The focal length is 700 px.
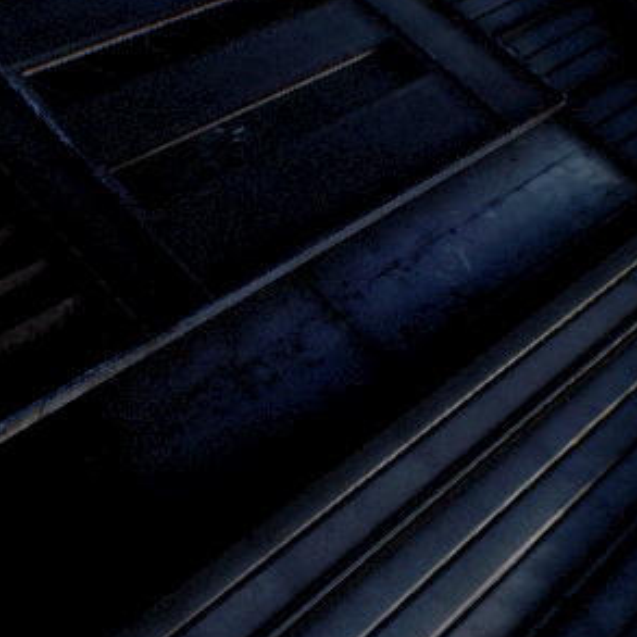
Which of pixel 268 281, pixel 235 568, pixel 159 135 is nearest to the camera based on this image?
pixel 235 568

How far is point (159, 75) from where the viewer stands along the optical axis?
781 cm

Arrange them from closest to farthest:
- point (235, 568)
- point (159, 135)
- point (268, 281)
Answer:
point (235, 568), point (268, 281), point (159, 135)

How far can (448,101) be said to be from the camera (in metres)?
8.82

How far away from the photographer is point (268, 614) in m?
4.93

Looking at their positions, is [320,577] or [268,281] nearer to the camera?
[320,577]

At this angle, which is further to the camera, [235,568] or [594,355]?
[594,355]

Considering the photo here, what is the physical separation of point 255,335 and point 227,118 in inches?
106

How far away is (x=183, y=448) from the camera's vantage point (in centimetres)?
551

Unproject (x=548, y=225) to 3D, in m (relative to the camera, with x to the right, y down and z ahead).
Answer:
(2.43, -0.92, 8.26)

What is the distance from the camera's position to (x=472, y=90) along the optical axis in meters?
8.96

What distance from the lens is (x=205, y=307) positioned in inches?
241

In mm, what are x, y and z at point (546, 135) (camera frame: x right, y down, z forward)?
(2601, -2034, 9166)

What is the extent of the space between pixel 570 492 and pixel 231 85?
213 inches

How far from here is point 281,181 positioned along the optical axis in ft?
24.2

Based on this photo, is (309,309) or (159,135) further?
(159,135)

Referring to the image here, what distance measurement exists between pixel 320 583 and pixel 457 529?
4.30 ft

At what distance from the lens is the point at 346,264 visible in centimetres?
716

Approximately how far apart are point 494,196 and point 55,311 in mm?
4973

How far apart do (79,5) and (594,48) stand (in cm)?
670

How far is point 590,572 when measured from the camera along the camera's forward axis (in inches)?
232

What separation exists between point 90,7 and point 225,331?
14.3 feet

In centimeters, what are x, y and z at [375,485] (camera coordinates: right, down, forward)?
(46, 144, 582)
